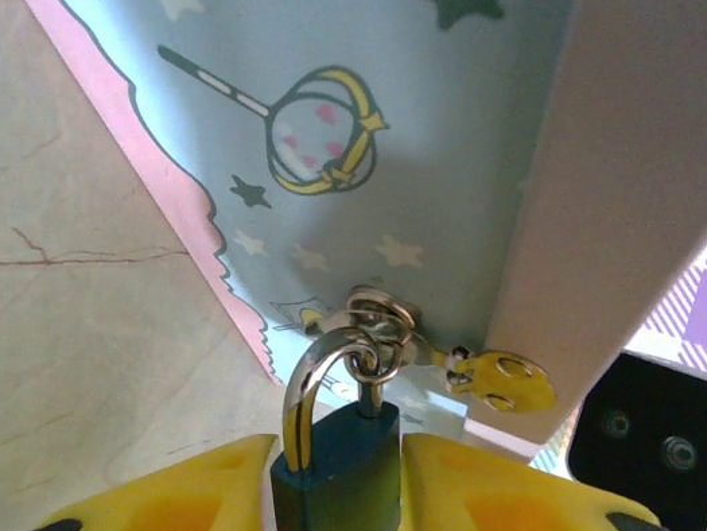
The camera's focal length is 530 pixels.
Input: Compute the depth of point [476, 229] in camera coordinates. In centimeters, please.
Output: Somewhere near 6.2cm.
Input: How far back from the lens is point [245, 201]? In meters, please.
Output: 0.079m or so.
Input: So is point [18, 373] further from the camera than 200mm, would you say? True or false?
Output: False
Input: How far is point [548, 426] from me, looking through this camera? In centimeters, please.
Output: Around 8.9cm.
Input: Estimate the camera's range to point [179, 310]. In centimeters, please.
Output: Maybe 10.6cm.
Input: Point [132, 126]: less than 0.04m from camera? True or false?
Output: False
